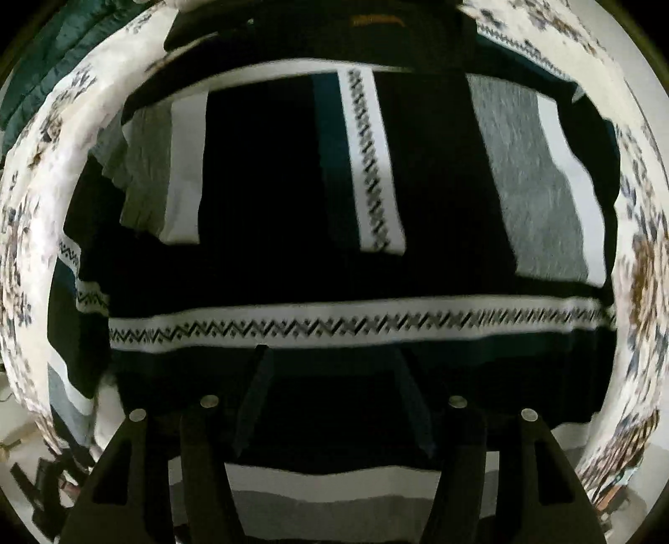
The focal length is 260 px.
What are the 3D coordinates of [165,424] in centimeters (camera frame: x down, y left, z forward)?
(4.6, 5.6, 5.9)

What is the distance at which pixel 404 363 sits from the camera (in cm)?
9.9

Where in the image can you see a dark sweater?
(292, 268)

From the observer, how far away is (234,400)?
7.4 cm

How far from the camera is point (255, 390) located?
87 millimetres

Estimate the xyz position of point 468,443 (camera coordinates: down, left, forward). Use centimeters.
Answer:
(4.3, -3.5, 5.2)

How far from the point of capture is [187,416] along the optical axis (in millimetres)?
62

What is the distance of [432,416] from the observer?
0.068 metres

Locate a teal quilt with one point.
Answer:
(54, 70)

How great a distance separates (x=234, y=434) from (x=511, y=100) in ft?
0.749

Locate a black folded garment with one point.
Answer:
(376, 37)

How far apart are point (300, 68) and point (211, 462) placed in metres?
0.188

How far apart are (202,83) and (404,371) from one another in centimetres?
20.5

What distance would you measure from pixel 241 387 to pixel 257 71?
6.76 inches

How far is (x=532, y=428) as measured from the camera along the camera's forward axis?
1.95 inches

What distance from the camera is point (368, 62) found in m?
0.112

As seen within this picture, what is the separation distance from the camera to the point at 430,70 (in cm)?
11.1

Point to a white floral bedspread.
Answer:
(639, 260)
